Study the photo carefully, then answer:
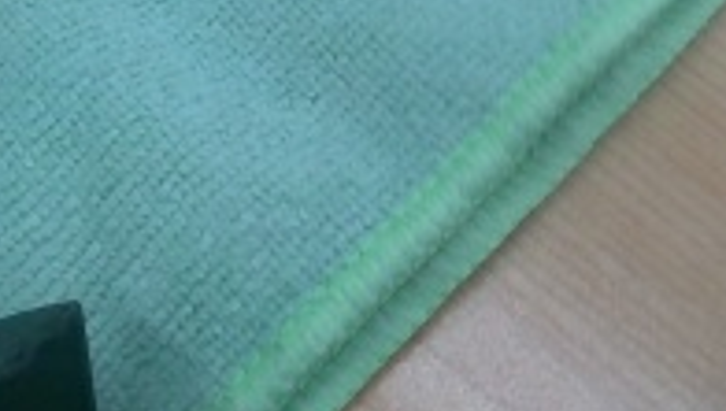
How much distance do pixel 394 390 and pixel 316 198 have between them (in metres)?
0.027

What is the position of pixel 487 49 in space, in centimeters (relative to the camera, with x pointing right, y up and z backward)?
(1.8, 2.2, -11.5)

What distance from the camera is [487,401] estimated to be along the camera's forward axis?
3.85 inches

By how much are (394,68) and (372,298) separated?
34mm

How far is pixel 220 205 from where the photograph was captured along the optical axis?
0.343ft

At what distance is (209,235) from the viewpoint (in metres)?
0.103

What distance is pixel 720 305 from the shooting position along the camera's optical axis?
0.334 feet

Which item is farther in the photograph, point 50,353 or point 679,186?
point 679,186

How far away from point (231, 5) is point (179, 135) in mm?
23

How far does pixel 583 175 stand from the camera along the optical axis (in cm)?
11.3

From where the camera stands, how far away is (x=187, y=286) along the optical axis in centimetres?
9.7

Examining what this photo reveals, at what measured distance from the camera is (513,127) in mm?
109

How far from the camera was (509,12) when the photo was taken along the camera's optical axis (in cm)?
11.8

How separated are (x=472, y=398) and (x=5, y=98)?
2.68 inches

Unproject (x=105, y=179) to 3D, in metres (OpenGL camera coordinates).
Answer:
(-0.030, 0.003, -0.096)

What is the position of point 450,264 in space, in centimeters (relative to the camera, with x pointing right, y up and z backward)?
(1.2, -0.8, -10.5)

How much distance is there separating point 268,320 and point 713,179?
0.212 ft

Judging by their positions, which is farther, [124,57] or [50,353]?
[124,57]

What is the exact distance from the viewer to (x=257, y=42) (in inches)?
4.57

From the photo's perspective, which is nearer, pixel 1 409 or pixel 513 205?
pixel 1 409

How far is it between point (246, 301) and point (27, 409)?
3.2cm
